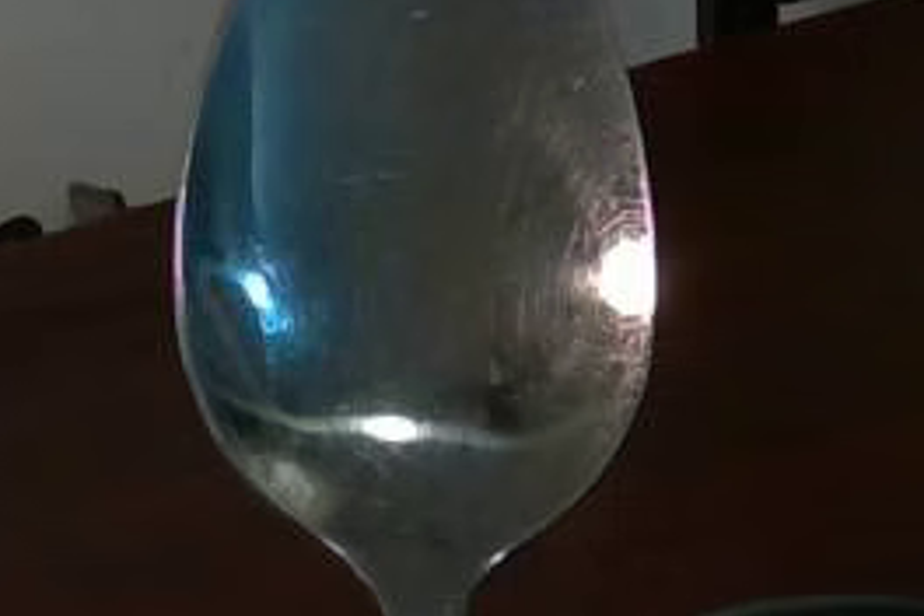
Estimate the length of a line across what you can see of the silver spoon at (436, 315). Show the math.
Physical size ~ 4.2 cm
Edges: (176, 315), (652, 315)
Apparent size = 652 - 176 = 476 px
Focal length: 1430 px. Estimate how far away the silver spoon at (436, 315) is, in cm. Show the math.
Distance from the camera = focal length * physical size / apparent size = 1430 * 4.2 / 476 = 12.6 cm
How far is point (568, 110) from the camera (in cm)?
12.5
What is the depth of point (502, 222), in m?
0.123
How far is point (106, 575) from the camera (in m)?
0.369
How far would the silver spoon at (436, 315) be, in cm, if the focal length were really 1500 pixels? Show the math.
Distance from the camera = focal length * physical size / apparent size = 1500 * 4.2 / 476 = 13.2 cm
